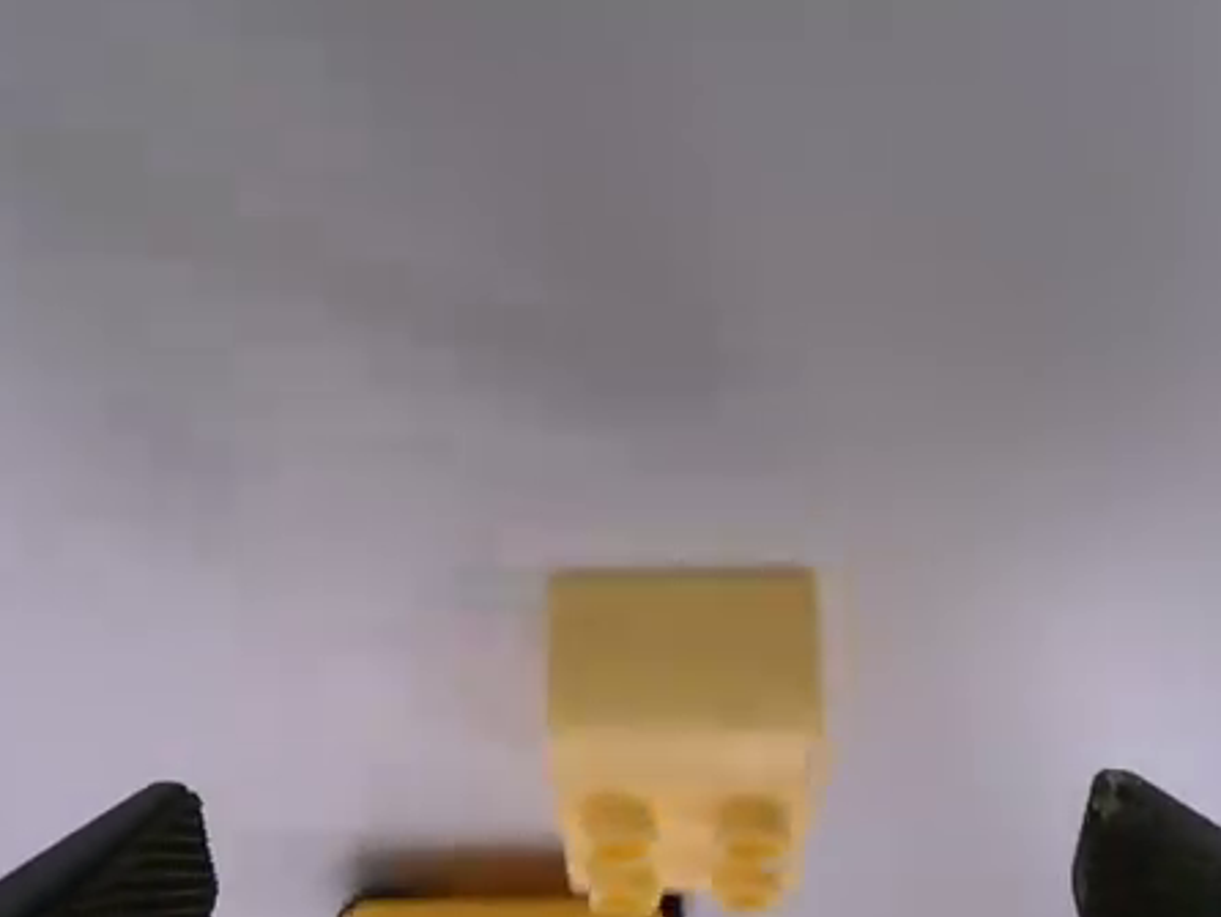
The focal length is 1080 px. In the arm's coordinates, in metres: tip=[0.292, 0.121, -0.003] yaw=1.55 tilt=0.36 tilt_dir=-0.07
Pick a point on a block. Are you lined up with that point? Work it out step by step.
Block: at (688, 688)
Where the gripper would land: (645, 524)
Offset right in the picture ≈ 0.004 m
Offset up in the picture ≈ -0.013 m
Picture right, in the arm's axes = (cos(yaw), sin(yaw)) = (cos(1.55), sin(1.55)) = (0.021, 1.000)
Picture up, in the arm's axes = (-sin(yaw), cos(yaw)) = (-1.000, 0.021)
Move = offset right × picture right + offset up × picture up = 0.004 × (0.021, 1.000) + (-0.013) × (-1.000, 0.021) = (0.013, 0.004) m
Target = tip + move = (0.292, 0.121) + (0.013, 0.004) = (0.305, 0.125) m
Distance to move = √(0.013² + 0.004²) = 0.014 m
Lined up (within 0.02 m)? 0.014 < 0.02, so yes
